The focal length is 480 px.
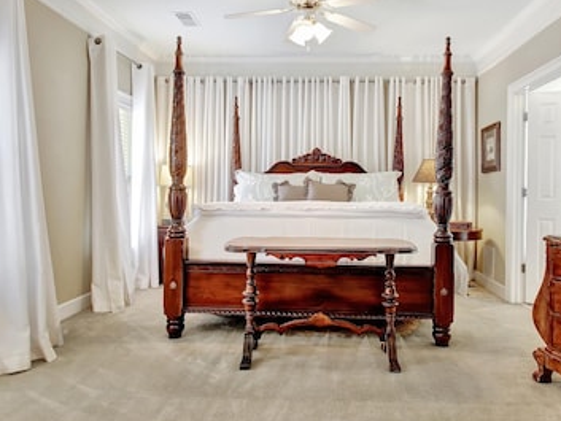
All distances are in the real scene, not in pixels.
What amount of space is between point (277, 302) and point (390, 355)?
37.8 inches

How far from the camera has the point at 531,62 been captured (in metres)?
4.16

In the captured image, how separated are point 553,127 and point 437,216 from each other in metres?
1.99

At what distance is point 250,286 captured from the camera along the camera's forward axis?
10.3 feet

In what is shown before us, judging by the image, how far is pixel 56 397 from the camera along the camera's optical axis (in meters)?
2.61

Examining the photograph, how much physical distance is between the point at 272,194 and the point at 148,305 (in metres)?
1.81

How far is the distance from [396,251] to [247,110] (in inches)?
142

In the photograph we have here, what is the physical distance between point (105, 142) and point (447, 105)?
293cm

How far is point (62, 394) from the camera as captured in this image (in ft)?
8.67

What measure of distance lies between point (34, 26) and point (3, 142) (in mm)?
1158

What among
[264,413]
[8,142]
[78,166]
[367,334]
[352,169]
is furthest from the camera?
[352,169]

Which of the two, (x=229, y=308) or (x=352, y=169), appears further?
(x=352, y=169)

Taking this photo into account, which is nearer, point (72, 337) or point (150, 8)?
point (72, 337)

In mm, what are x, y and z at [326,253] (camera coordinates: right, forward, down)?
(282, 2913, 255)

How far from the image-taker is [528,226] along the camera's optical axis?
454 cm

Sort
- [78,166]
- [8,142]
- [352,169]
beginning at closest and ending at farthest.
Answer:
1. [8,142]
2. [78,166]
3. [352,169]

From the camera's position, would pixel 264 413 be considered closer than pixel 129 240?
Yes

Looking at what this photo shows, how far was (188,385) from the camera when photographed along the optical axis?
2751 mm

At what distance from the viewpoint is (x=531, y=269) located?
15.0ft

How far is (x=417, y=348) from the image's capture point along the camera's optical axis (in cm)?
333

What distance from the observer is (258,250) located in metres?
2.91

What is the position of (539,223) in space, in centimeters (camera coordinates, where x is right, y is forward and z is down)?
(248, 450, 12)

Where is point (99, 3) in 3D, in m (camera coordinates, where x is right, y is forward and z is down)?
(-1.59, 4.28, -1.82)
